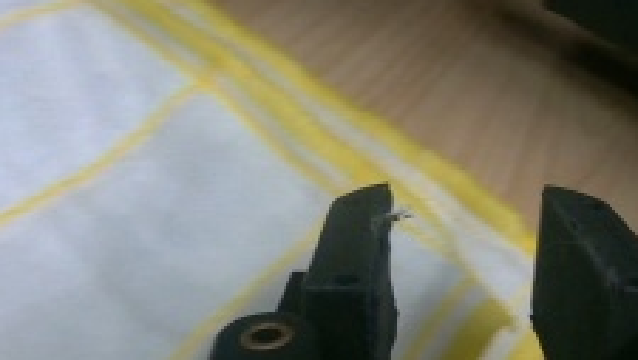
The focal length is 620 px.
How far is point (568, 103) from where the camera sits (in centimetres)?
18.2

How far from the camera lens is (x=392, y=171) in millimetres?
160

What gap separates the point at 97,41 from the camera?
0.593 ft

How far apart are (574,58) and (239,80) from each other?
0.352 ft

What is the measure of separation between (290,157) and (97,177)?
4.5cm

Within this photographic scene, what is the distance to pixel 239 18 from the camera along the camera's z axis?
19.1cm

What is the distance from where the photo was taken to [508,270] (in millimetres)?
145

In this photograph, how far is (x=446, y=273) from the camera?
144 millimetres

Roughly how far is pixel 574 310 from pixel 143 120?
0.120 metres

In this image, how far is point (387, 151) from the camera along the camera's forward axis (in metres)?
0.165

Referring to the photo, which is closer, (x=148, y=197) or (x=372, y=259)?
(x=372, y=259)

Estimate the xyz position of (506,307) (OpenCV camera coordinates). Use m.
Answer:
(0.044, 0.030, 0.140)

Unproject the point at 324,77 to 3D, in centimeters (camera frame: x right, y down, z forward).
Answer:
(0.2, -2.9, 17.9)

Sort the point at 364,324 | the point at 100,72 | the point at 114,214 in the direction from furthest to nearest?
the point at 100,72 > the point at 114,214 > the point at 364,324

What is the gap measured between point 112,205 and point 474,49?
11.6 centimetres

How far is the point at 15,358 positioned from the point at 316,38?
4.52 inches

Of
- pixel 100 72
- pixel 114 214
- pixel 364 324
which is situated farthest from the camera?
pixel 100 72

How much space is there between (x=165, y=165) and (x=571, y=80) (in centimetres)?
12.4

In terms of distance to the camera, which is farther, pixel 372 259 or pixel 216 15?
pixel 216 15

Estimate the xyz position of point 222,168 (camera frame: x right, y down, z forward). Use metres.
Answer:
(-0.023, -0.003, 0.158)

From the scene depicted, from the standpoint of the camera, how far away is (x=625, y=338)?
0.225ft

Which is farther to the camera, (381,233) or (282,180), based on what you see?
(282,180)

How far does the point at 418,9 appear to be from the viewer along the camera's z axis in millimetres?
202
